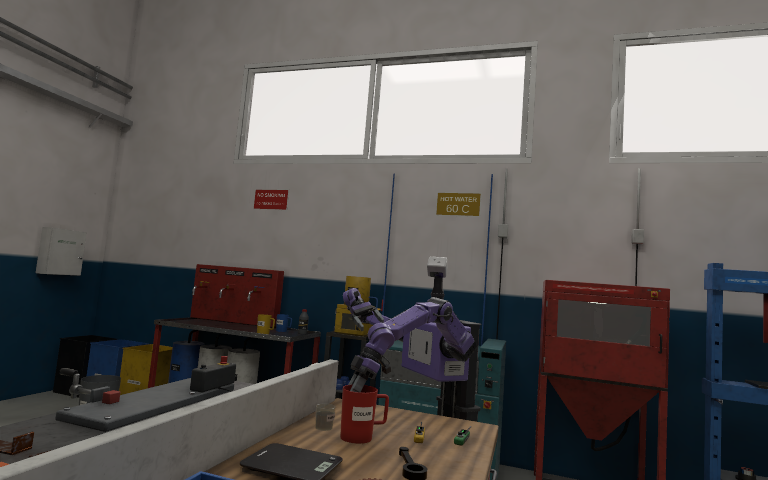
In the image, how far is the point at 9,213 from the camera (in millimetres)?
4261

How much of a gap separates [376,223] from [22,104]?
3.530 meters

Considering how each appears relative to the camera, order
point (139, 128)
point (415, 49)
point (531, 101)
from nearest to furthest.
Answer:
point (531, 101) → point (415, 49) → point (139, 128)

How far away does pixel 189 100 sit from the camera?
16.741 ft

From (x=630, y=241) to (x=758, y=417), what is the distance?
147.7 centimetres

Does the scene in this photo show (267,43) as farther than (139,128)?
No

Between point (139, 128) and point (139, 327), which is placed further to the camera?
point (139, 128)

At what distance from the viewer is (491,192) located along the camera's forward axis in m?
3.954

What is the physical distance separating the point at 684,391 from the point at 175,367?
13.913 feet

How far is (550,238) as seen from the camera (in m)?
3.790

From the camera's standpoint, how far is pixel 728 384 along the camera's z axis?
9.640 ft

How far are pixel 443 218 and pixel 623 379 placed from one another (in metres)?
1.870

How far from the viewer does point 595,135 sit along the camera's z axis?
377.5 cm

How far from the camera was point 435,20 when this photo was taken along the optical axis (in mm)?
4319

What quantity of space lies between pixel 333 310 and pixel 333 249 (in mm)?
576

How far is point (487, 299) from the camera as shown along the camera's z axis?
388.7cm

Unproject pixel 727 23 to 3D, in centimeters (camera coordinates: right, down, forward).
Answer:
(268.4, -169.2, 357.5)

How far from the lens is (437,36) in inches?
169.09

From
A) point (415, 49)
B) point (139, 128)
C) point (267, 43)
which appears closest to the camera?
point (415, 49)

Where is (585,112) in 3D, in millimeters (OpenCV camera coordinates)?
(1682, -1064, 3819)

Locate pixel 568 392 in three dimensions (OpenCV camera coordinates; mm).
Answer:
(1263, 1044, 3130)

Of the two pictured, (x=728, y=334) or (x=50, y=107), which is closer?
(x=728, y=334)

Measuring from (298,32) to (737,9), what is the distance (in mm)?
3857
